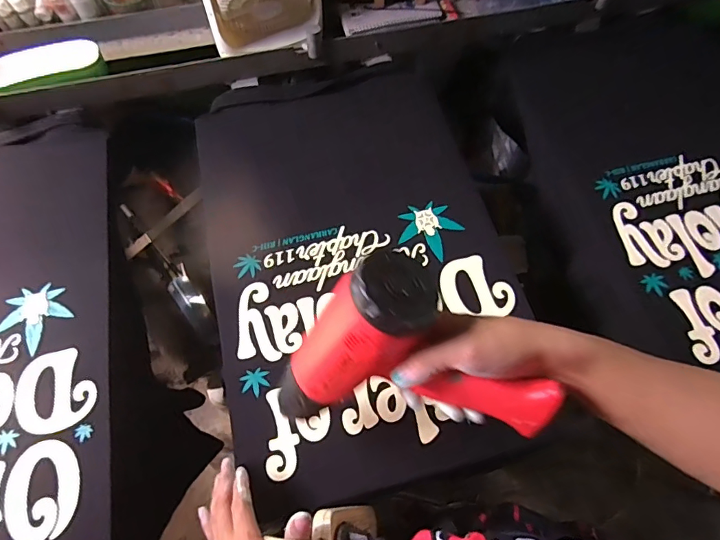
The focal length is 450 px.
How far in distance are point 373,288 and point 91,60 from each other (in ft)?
2.533

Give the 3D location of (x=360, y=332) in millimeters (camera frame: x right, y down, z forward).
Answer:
(0, 45, 325)

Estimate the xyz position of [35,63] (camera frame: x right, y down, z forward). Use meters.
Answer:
(-0.563, -0.358, 0.786)

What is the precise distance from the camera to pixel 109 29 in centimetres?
86.1

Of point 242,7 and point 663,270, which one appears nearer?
point 663,270

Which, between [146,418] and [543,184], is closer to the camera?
[146,418]

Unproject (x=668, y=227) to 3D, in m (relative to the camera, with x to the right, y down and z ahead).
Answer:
(0.451, -0.063, 0.661)

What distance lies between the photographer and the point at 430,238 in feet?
2.142

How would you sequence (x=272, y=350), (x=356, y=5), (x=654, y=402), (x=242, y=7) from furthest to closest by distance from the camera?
(x=356, y=5), (x=242, y=7), (x=272, y=350), (x=654, y=402)

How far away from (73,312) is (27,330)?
59mm

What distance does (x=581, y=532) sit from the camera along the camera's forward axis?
570 millimetres

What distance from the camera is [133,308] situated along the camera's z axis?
69.7 cm

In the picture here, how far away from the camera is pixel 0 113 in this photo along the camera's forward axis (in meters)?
0.756

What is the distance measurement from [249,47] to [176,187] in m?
0.780

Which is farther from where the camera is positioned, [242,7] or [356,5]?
[356,5]

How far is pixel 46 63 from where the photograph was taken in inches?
30.97

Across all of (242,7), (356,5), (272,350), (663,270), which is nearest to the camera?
(272,350)

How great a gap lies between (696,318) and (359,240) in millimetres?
467

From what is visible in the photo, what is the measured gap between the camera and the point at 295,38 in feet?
2.706

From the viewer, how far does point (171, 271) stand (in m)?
1.443

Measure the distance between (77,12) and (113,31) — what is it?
0.194ft

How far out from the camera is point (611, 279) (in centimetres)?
64.6

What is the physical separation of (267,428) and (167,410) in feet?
0.810
